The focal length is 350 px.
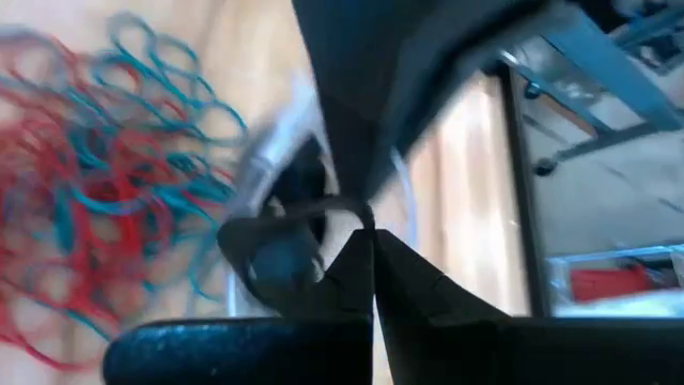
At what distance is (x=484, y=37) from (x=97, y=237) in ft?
0.690

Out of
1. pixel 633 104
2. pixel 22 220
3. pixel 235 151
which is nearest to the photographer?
pixel 22 220

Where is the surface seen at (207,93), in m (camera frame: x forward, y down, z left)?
(0.265, -0.075, 0.102)

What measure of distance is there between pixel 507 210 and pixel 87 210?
1.427 ft

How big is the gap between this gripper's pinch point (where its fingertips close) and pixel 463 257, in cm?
29.5

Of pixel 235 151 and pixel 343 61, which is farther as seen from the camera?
pixel 235 151

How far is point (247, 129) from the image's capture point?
10.85 inches

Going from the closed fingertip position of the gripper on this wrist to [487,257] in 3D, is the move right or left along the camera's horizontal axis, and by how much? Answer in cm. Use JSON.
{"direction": "right", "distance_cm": 15.9}

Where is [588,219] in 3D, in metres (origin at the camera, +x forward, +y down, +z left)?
(2.203, 0.182, -1.591)

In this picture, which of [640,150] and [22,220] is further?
[640,150]

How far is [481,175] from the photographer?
1.422ft

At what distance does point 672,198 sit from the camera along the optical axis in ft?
10.327

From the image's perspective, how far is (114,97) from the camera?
0.225 meters

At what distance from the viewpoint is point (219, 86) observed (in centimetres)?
27.3

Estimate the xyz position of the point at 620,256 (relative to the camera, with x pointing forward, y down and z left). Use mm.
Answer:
(1211, 228, -989)

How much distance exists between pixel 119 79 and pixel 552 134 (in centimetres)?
256.6

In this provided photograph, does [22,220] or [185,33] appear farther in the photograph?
[185,33]

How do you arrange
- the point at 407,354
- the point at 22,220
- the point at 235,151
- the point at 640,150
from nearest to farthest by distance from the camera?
1. the point at 407,354
2. the point at 22,220
3. the point at 235,151
4. the point at 640,150

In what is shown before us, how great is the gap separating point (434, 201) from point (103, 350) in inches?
12.03

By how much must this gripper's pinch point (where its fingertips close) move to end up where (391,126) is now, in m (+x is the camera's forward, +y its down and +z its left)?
(-0.017, -0.036, -0.003)

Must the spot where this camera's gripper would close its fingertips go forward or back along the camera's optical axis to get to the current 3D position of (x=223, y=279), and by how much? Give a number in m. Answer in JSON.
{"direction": "forward", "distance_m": 0.126}

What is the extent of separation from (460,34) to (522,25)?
1.8 centimetres

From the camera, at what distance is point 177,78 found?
254 millimetres

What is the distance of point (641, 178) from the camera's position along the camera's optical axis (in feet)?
9.501

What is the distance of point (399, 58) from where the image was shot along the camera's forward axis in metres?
0.079

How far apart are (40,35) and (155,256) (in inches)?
6.11

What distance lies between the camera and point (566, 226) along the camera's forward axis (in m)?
2.042
